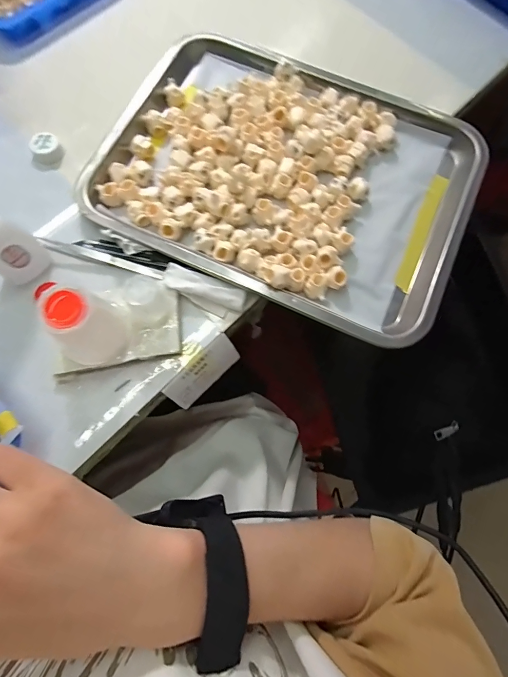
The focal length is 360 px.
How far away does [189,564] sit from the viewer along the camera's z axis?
173 millimetres

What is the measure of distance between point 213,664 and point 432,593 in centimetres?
14.1

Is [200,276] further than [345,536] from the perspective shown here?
Yes

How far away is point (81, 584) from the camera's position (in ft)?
0.490

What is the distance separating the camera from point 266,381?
0.542m

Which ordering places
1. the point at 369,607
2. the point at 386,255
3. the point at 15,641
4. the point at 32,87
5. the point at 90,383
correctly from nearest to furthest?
the point at 15,641 < the point at 369,607 < the point at 90,383 < the point at 386,255 < the point at 32,87

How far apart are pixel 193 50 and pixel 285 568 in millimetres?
501

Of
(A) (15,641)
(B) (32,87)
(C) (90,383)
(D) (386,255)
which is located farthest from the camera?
(B) (32,87)

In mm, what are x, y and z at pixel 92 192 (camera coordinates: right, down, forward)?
(-157, -142, 350)

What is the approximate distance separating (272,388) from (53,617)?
418mm

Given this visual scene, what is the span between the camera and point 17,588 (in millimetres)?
136

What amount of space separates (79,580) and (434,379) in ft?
1.659

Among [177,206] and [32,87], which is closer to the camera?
[177,206]

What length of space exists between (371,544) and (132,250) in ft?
0.991

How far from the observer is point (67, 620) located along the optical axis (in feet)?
0.473

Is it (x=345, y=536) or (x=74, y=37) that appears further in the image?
(x=74, y=37)

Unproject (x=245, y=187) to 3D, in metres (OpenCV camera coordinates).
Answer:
(-0.008, -0.141, 0.335)

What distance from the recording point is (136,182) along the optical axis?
0.346m

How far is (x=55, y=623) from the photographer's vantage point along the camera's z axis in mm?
142

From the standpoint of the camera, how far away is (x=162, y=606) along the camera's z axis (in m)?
0.163

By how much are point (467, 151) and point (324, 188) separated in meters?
0.157

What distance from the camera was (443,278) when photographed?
0.323 meters

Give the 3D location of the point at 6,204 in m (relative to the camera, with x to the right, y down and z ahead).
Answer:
(-0.319, -0.173, 0.465)
